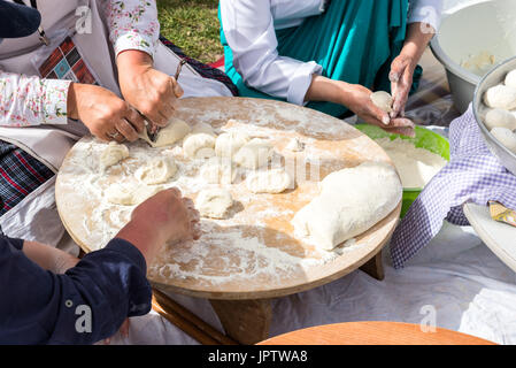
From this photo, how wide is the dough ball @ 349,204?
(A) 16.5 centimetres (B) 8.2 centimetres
A

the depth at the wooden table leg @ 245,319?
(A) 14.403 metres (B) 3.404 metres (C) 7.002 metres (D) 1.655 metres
D

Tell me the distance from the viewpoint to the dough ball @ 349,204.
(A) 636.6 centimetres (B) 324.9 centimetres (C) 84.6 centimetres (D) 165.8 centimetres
D

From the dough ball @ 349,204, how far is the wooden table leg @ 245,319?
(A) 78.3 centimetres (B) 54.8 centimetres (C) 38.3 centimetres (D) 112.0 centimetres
C

